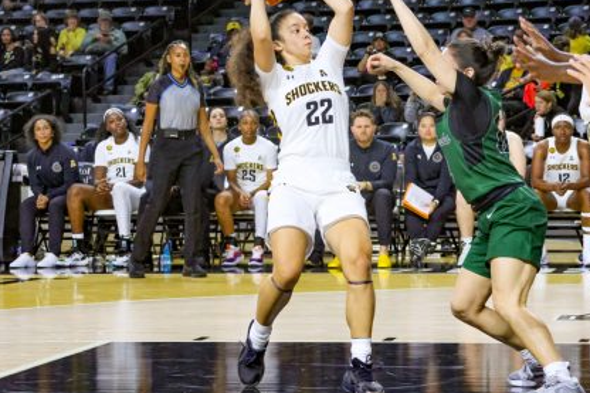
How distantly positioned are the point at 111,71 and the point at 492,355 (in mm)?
13637

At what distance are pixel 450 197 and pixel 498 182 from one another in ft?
22.5

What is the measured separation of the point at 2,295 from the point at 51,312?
147cm

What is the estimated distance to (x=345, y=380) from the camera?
5840mm

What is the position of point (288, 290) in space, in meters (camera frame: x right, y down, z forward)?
(-0.03, 0.41, 6.07)

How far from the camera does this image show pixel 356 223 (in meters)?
5.96

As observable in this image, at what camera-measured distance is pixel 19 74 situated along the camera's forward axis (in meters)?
19.4

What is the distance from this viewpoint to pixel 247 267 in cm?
1296

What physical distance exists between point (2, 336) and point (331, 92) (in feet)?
9.83

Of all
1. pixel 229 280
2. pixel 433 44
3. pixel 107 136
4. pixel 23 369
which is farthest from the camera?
pixel 107 136

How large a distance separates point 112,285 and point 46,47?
9.07m

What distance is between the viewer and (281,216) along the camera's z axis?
603cm

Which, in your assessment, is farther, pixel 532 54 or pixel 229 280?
pixel 229 280

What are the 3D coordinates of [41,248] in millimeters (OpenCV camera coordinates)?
(-2813, 583, 15589)

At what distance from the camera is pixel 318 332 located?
8.02m

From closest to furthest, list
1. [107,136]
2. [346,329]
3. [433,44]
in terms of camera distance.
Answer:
[433,44], [346,329], [107,136]

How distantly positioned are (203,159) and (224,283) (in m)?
1.08

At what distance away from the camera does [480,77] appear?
5.82 m

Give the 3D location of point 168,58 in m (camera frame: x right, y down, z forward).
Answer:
(-1.06, -1.15, 11.65)

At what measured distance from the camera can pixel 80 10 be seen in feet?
71.9

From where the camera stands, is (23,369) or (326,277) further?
(326,277)

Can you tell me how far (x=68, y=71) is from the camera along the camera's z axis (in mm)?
19759

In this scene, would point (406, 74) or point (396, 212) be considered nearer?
point (406, 74)
